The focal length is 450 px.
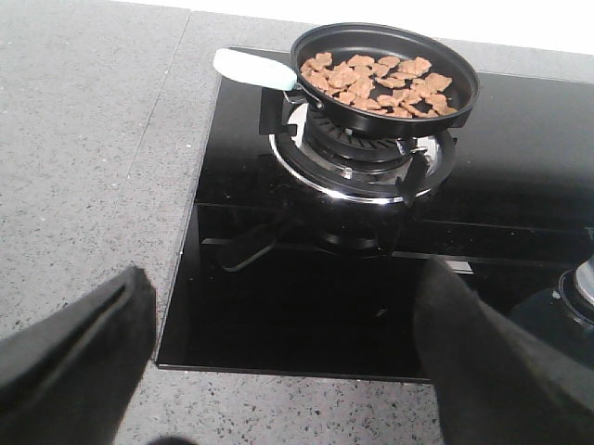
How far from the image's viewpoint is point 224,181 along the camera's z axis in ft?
1.311

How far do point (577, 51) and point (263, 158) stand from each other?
1.808ft

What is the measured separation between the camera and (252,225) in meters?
0.366

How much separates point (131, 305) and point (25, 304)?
0.259m

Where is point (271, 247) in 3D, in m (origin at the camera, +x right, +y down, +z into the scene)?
(-0.020, 0.036, 0.352)

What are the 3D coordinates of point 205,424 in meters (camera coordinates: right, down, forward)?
(-0.052, 0.126, 0.261)

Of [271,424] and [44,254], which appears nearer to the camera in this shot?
[271,424]

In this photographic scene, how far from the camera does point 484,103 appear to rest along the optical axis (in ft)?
1.784

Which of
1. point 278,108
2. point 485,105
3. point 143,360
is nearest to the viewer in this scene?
point 143,360

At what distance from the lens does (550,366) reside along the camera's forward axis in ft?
0.237

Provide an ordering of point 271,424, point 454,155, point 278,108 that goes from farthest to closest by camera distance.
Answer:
point 454,155 → point 278,108 → point 271,424

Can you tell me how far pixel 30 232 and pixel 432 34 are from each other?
57.9 cm

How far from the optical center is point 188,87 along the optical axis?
19.73 inches

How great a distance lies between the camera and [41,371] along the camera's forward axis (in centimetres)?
6.7

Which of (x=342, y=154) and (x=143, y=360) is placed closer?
(x=143, y=360)

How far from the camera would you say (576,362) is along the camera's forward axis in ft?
0.240

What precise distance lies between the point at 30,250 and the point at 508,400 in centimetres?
34.2

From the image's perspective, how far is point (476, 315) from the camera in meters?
0.088

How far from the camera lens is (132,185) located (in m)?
0.387

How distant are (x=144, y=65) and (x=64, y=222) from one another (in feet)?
0.796

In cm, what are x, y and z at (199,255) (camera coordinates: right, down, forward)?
(-7.4, 4.0, 34.1)

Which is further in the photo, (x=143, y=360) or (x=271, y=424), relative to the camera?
(x=271, y=424)

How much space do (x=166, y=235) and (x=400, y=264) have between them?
18.3 cm
